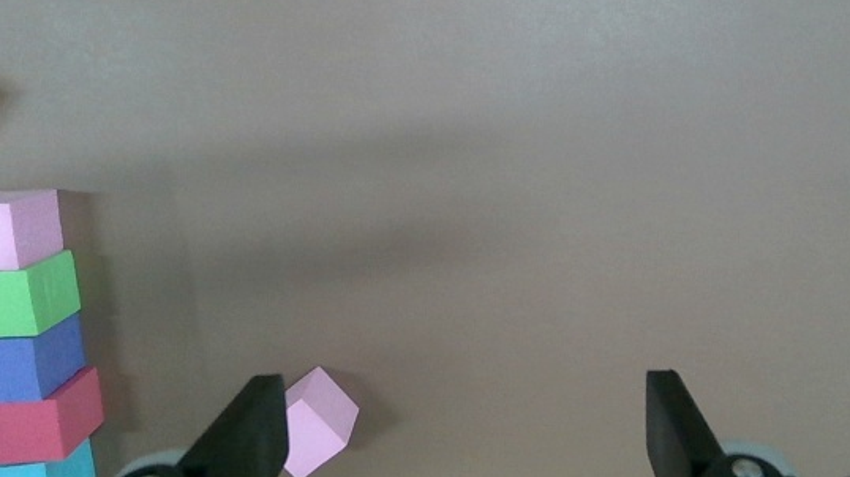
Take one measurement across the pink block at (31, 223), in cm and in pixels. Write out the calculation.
Physical size ≈ 6.4 cm
Edge pixels: (31, 191), (31, 264)
Size in the image = 264 - 191 = 73 px
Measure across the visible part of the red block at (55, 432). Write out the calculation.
Physical size ≈ 5.6 cm
Edge pixels: (41, 401), (66, 457)
Size in the image = sqrt((66 - 41)^2 + (457 - 401)^2) = 61 px
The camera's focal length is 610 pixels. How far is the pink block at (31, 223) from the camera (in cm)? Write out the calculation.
Distance = focal length * physical size / size in the image = 610 * 6.4 / 73 = 53.5 cm
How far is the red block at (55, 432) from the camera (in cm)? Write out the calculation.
Distance = focal length * physical size / size in the image = 610 * 5.6 / 61 = 56.0 cm
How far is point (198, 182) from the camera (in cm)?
57.4
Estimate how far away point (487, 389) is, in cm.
61.7
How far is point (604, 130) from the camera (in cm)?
57.5
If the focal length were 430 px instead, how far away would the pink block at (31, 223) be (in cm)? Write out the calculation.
Distance = focal length * physical size / size in the image = 430 * 6.4 / 73 = 37.7 cm
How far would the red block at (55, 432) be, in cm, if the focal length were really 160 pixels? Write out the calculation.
Distance = focal length * physical size / size in the image = 160 * 5.6 / 61 = 14.7 cm
